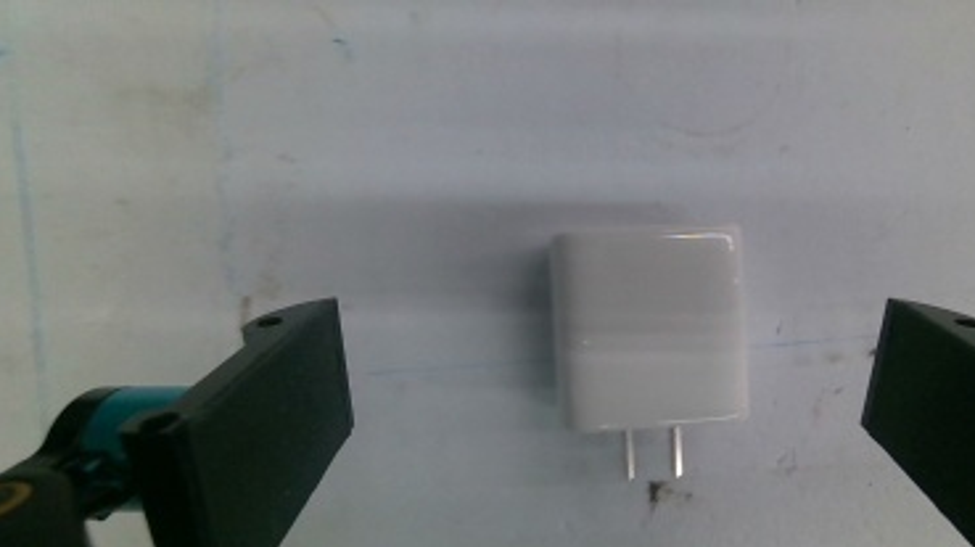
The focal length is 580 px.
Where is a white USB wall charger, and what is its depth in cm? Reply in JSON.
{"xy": [648, 326], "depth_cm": 13.7}
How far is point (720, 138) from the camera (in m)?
0.163
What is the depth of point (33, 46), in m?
0.154
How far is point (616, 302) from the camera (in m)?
0.136
